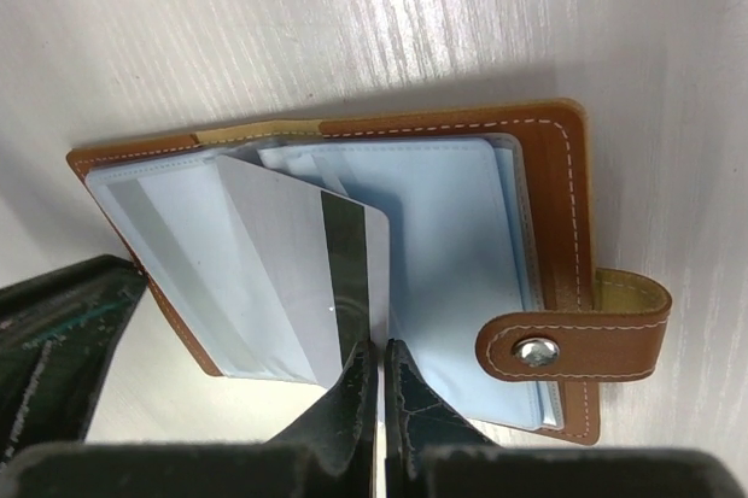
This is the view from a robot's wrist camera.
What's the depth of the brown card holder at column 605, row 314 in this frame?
115 mm

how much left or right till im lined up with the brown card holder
50 mm to the right

